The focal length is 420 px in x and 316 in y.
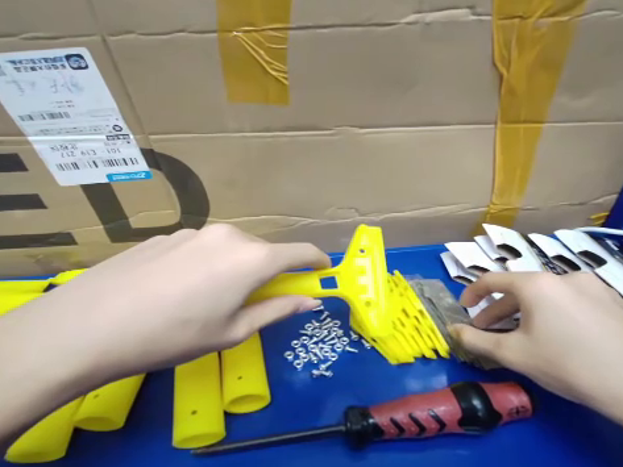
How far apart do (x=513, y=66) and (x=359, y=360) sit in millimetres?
311

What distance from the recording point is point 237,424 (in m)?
0.261

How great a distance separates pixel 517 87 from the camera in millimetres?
309

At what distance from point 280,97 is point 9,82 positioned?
0.596 ft

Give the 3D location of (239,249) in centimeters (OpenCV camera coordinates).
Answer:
(-3.2, 1.0, 19.4)

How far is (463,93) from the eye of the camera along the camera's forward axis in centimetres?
31.0

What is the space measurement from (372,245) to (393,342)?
9.5 centimetres

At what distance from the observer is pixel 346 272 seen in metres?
0.273

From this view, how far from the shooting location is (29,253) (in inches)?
16.33

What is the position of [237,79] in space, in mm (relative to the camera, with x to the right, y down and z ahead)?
(-52, -143, 285)

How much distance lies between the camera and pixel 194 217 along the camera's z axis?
38.6 centimetres

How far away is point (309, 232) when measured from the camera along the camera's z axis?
40.5 centimetres

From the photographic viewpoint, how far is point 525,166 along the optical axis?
0.370 m

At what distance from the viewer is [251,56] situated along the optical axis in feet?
0.898

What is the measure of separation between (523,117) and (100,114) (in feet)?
1.095

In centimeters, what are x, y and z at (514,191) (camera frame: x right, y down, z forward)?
(19.8, -5.4, 39.1)

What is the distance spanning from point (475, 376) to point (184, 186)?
296 mm
